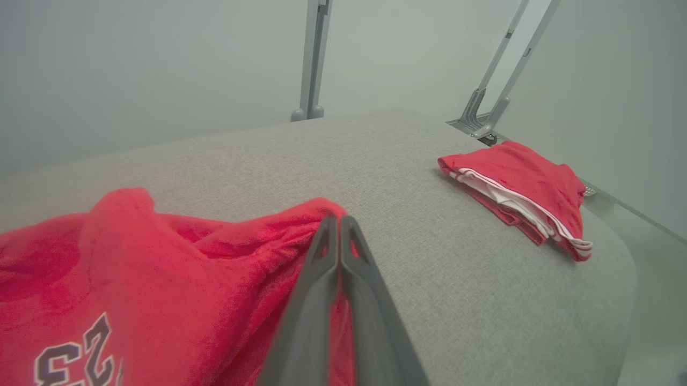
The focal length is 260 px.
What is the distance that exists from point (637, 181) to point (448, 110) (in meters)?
0.79

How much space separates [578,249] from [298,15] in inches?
26.96

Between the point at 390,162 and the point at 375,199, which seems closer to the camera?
the point at 375,199

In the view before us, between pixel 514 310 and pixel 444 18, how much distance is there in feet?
3.23

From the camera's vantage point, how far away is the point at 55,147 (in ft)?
1.56

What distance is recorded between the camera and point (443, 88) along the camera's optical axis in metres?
1.13

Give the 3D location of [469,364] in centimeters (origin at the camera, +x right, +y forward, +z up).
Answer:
(9.7, 19.8, -12.1)

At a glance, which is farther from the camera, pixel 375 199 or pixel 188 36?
pixel 188 36

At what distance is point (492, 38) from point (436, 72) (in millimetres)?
344

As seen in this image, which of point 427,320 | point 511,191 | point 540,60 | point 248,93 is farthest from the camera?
point 540,60

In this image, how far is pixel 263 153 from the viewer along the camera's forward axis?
1.090 feet

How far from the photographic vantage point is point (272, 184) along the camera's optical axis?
0.28 m

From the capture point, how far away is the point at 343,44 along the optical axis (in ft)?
2.35

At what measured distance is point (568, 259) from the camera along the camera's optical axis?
1.044 ft

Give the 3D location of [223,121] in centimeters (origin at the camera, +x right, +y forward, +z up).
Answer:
(-29.9, 65.1, 21.2)

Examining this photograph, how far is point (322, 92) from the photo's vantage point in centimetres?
77.7

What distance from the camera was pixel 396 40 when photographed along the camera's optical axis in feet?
2.67

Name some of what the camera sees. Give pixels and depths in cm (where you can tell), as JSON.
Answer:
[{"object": "folded red garment", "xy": [526, 176], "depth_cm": 33.6}, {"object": "red cloth", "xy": [160, 258]}, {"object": "post", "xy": [311, 59], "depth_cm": 68.6}]
